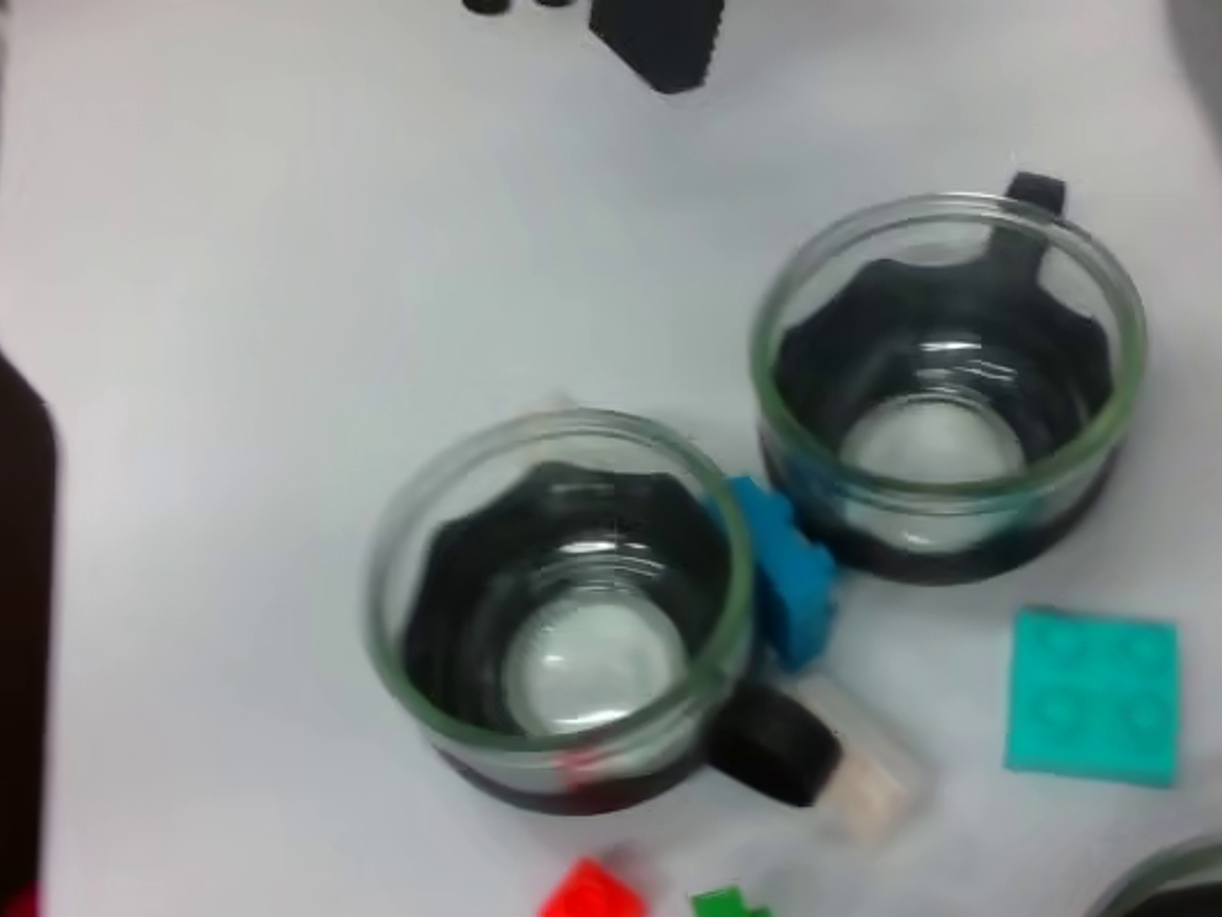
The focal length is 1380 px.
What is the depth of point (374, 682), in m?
0.313
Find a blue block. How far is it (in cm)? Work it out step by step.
Position in the image: (1097, 682)
Edge pixels: (1088, 777), (1104, 617)
Apparent size = sqrt((1104 - 1088)^2 + (777 - 617)^2) = 161 px
Actual size: about 3.3 cm
Distance from the camera = focal length * actual size / apparent size = 1380 * 3.3 / 161 = 28.3 cm
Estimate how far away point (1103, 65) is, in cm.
36.3
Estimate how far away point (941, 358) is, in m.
0.312
